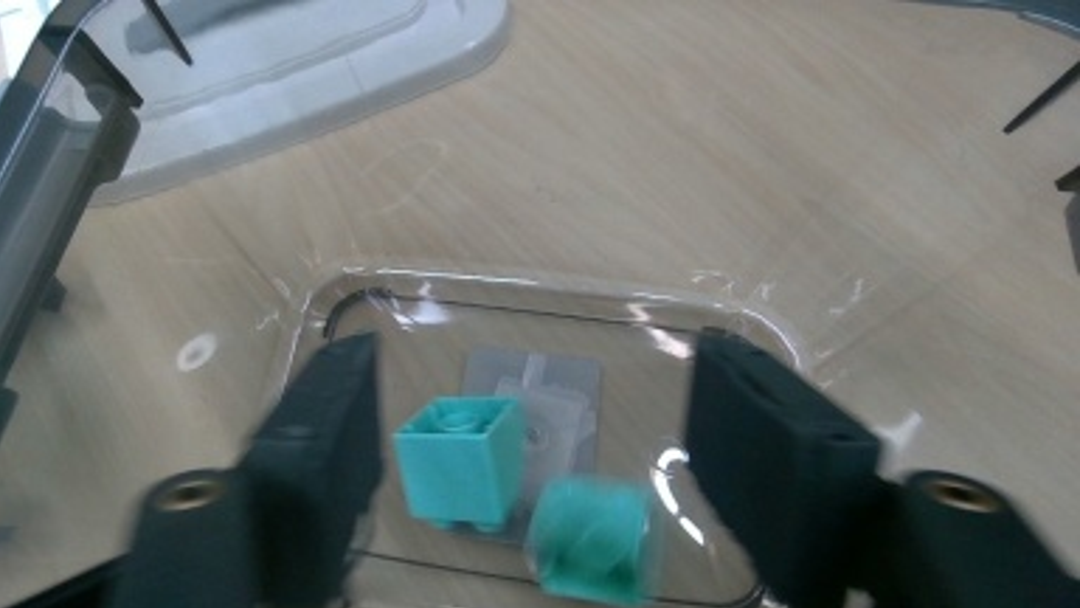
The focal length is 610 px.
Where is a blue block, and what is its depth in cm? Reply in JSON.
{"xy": [459, 443], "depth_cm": 18.6}
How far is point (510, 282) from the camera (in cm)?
25.0
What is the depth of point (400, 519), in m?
0.216
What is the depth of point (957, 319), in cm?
23.9
